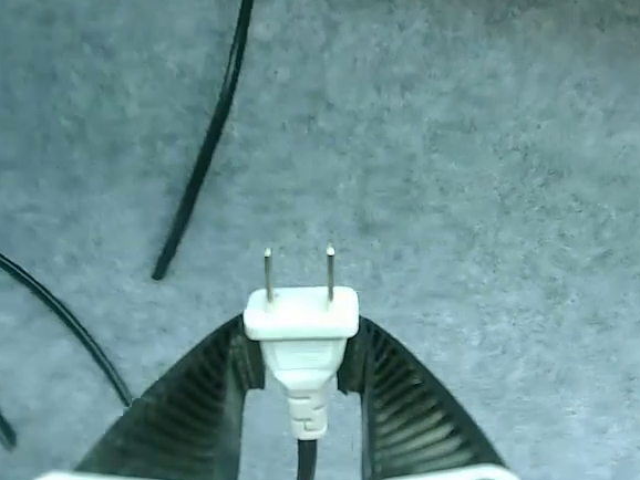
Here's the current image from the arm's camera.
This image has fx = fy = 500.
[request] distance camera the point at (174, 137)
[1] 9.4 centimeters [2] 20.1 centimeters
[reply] [2] 20.1 centimeters
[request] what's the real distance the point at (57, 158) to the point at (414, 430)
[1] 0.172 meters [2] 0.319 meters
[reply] [1] 0.172 meters
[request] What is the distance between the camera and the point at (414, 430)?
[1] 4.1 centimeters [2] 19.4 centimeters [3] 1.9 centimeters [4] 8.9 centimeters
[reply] [4] 8.9 centimeters
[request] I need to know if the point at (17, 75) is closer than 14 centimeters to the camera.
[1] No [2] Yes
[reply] [1] No
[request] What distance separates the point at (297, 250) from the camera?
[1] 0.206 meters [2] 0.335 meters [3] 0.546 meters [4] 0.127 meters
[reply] [1] 0.206 meters
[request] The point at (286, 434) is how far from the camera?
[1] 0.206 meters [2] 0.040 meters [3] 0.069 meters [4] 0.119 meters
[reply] [1] 0.206 meters
